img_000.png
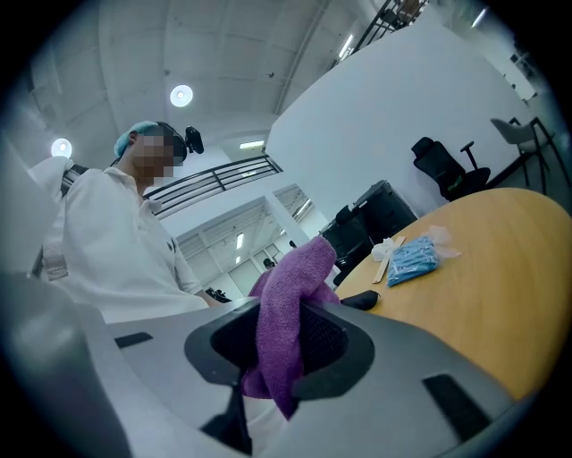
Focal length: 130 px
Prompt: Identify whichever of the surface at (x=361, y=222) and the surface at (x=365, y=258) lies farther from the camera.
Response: the surface at (x=361, y=222)

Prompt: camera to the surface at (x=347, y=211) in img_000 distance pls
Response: 1.59 m

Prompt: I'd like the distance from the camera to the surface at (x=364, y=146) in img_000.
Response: 1.68 m

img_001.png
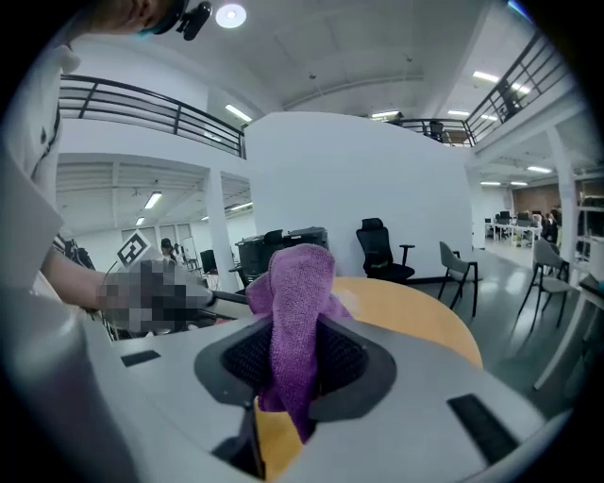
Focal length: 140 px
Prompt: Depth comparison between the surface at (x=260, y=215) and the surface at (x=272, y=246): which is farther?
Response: the surface at (x=260, y=215)

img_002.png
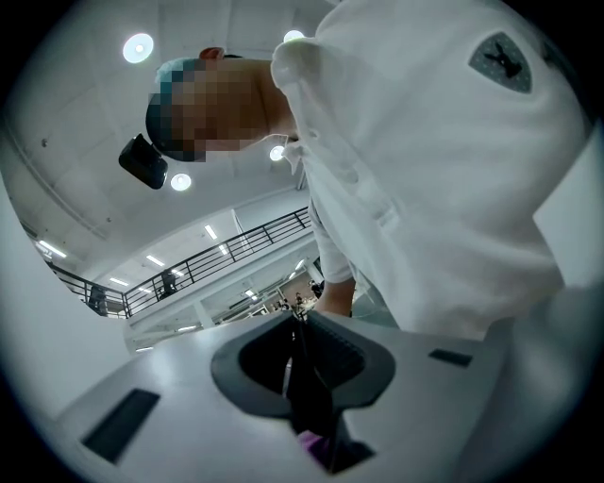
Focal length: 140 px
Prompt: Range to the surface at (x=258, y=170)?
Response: 5.08 m

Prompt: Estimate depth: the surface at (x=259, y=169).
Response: 5.09 m

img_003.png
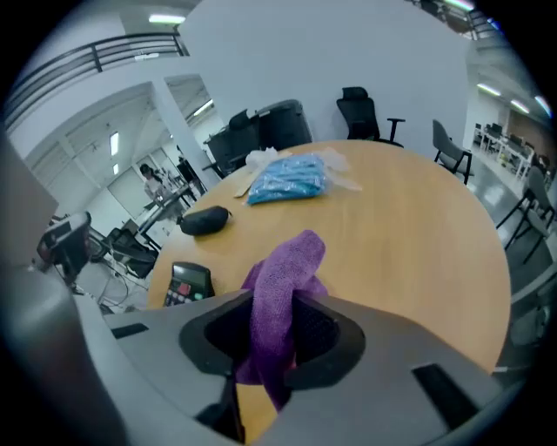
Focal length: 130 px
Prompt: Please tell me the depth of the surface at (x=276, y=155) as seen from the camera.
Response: 0.55 m

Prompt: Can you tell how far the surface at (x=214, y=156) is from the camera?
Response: 1.73 m

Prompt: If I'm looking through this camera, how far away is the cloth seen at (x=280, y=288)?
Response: 0.09 m

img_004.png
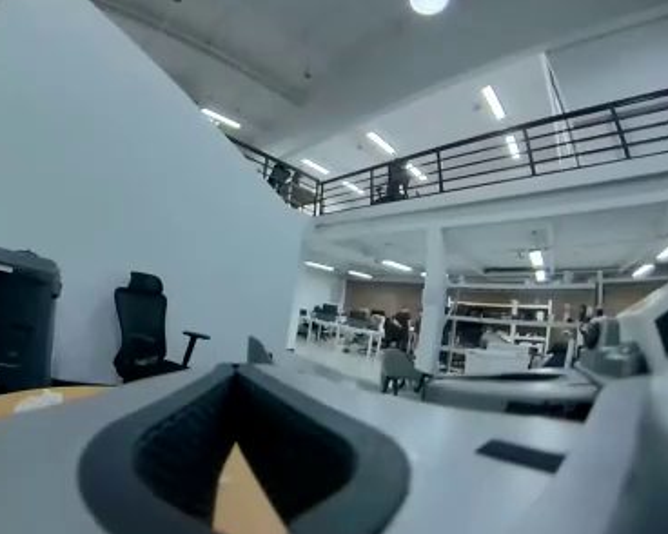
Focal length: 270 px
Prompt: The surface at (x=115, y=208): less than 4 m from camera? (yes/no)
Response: yes

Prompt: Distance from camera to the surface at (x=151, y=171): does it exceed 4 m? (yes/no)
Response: no

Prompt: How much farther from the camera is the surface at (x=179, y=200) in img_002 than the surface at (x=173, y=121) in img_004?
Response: 1.85 m

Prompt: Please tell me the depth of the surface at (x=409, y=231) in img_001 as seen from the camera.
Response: 1.83 m

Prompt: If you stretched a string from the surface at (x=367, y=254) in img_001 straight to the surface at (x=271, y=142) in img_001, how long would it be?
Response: 2.67 m

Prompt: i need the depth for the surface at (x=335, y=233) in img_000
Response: 1.96 m

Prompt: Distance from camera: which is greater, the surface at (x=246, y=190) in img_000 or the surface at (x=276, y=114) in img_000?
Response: the surface at (x=276, y=114) in img_000

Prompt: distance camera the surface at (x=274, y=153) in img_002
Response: 4.28 m

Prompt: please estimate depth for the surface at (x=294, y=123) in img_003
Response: 1.15 m

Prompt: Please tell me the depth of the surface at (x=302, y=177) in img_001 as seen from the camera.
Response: 2.33 m

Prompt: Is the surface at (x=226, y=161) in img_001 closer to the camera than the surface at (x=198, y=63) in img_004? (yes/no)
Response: yes

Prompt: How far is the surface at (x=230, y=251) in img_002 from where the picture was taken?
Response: 4.05 m

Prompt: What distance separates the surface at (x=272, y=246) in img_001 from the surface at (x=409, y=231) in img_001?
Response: 2.02 m

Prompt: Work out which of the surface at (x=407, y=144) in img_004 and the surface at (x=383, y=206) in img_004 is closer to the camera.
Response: the surface at (x=383, y=206) in img_004

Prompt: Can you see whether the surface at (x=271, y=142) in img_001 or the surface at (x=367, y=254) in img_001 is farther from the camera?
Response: the surface at (x=271, y=142) in img_001

